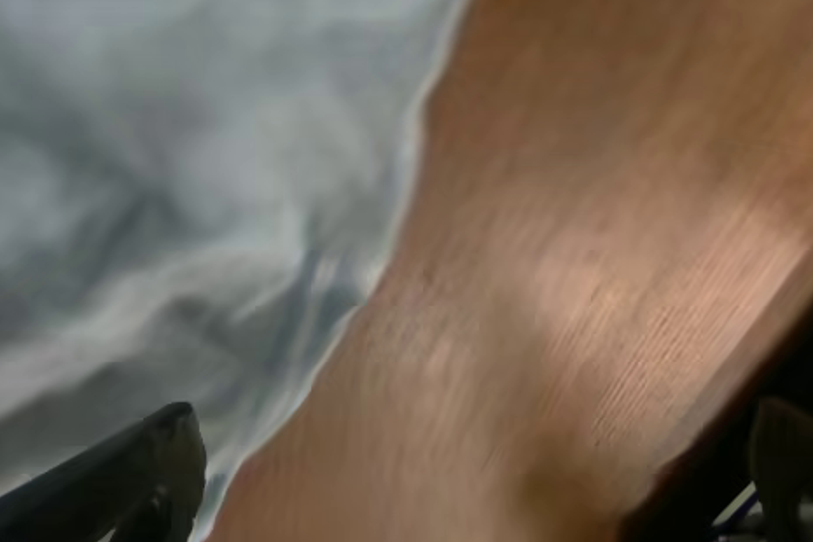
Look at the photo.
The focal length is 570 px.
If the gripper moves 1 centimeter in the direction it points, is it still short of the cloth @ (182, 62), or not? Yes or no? yes
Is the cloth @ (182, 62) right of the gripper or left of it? left
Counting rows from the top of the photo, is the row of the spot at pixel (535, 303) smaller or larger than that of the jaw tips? smaller
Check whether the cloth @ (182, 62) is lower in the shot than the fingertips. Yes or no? no
